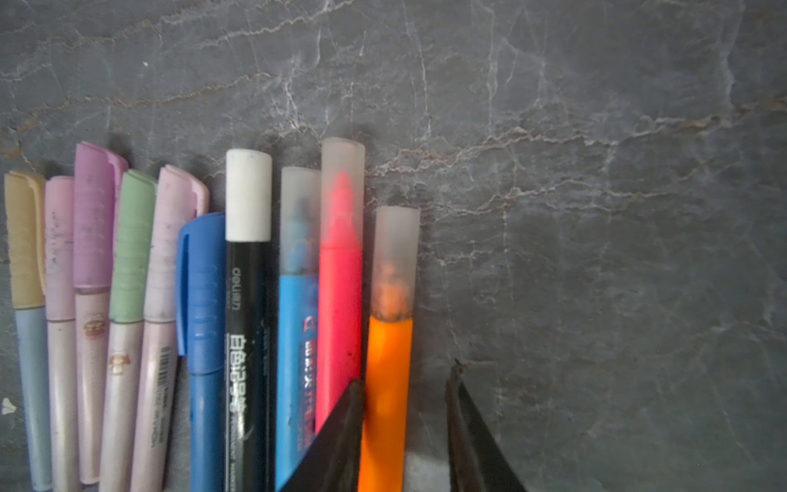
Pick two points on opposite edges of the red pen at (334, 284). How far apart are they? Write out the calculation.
Real span: about 1.4 cm
Edges: (319, 284), (361, 285)
Apparent span = sqrt((361 - 319)^2 + (285 - 284)^2) = 42 px
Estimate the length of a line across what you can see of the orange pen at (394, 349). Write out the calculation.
Real span: about 1.4 cm
Edges: (367, 348), (410, 351)
Apparent span = sqrt((410 - 367)^2 + (351 - 348)^2) = 43 px
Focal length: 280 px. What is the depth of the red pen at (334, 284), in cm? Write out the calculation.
Depth = focal length * real span / apparent span = 280 * 1.4 / 42 = 9.3 cm
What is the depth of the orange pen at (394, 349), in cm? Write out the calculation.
Depth = focal length * real span / apparent span = 280 * 1.4 / 43 = 9.1 cm
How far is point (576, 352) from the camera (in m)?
0.093
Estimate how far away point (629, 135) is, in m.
0.090
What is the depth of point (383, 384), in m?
0.088
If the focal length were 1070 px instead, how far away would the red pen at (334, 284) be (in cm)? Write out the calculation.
Depth = focal length * real span / apparent span = 1070 * 1.4 / 42 = 35.7 cm
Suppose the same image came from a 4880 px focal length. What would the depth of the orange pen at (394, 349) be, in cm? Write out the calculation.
Depth = focal length * real span / apparent span = 4880 * 1.4 / 43 = 158.9 cm
